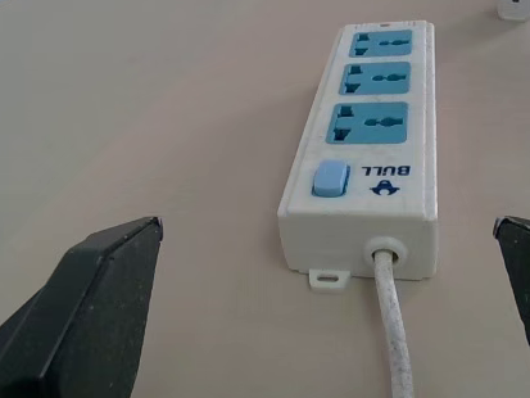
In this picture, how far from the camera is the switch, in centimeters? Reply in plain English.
18.1 centimeters, roughly.
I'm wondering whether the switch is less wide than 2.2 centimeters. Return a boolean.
True
